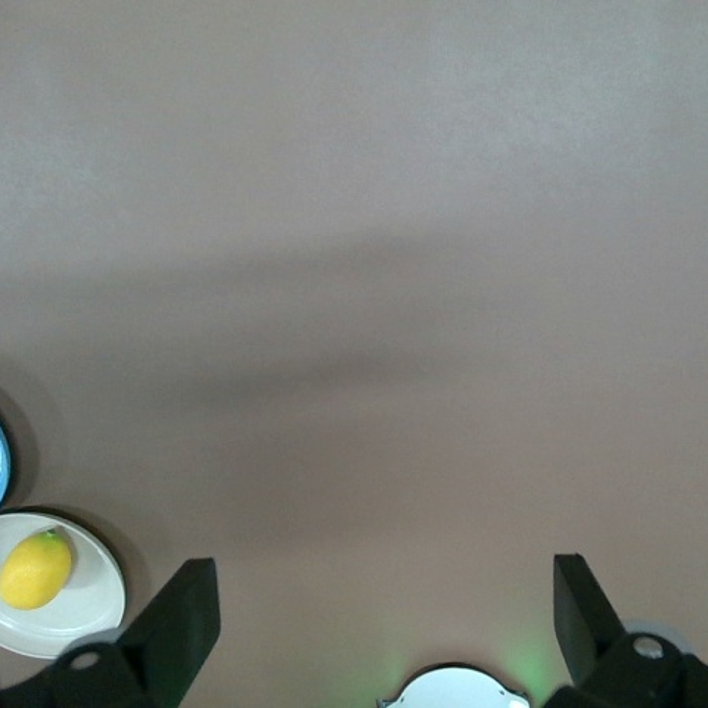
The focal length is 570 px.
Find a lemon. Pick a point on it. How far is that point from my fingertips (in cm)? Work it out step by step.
Where the fingertips would meet: at (388, 564), depth ≈ 16.4 cm
Lemon: at (36, 568), depth ≈ 58.1 cm
Forward = object depth − fingertip depth = 58.1 − 16.4 = 41.7 cm
Right of the fingertips ≈ -38.9 cm
Down from the fingertips ≈ 15.8 cm
Distance = √(forward² + right² + down²) = √(41.7² + (-38.9)² + 15.8²) = 59.2 cm
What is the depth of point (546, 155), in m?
0.506
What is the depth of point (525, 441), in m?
0.589
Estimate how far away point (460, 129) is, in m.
0.500
